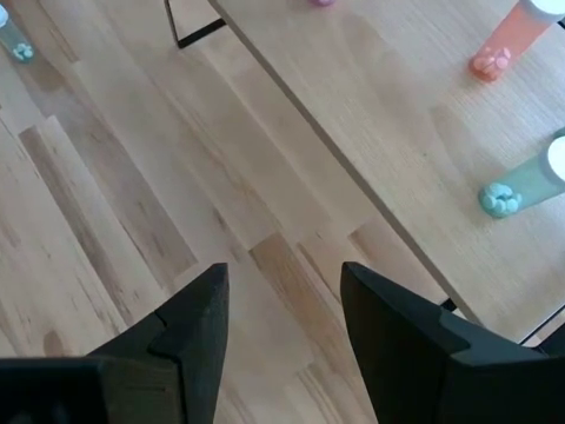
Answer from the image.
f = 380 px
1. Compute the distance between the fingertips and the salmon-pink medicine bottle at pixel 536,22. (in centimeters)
Approximately 21.5 cm.
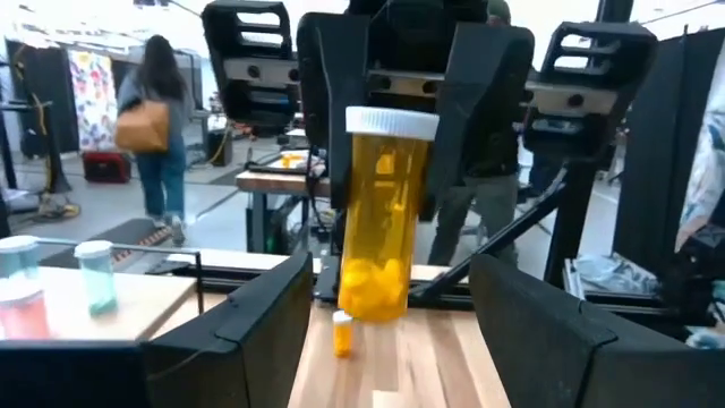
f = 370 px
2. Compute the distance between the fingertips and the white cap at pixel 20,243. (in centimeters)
Approximately 39.0 cm.
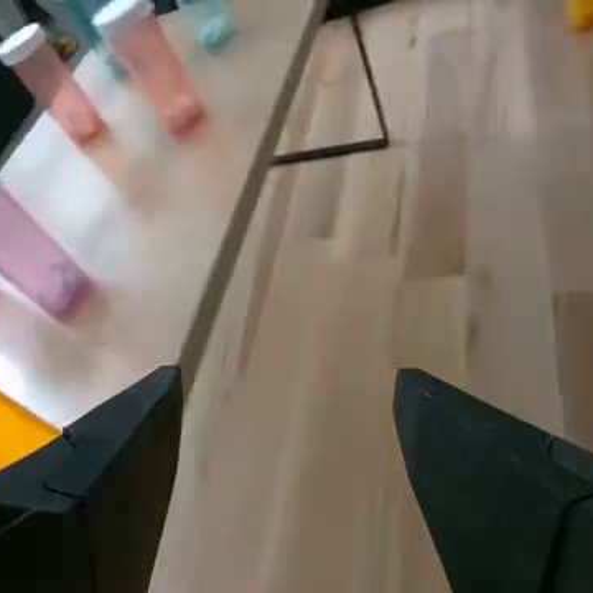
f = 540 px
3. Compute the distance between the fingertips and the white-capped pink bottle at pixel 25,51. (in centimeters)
Approximately 25.4 cm.
